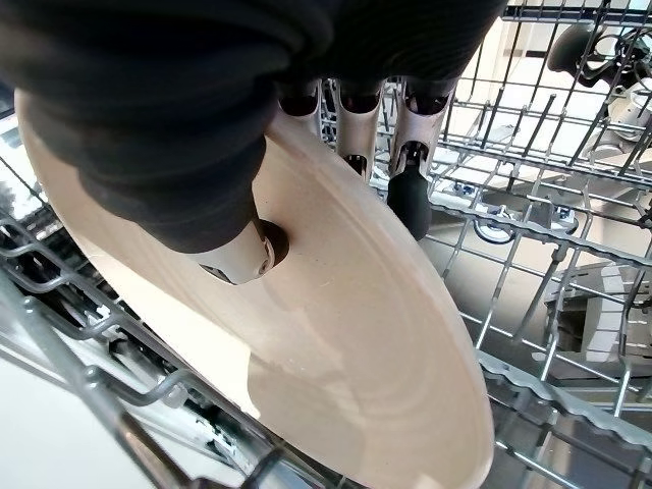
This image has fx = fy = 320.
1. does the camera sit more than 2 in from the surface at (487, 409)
Yes
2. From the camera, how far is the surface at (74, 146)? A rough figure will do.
2 in
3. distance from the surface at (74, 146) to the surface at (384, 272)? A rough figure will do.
3 in
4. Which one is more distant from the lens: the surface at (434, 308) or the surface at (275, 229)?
The surface at (275, 229)
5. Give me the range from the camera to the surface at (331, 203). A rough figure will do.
3 in
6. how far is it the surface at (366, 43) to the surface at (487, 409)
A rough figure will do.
4 in
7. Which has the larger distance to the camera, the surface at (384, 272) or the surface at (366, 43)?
The surface at (384, 272)
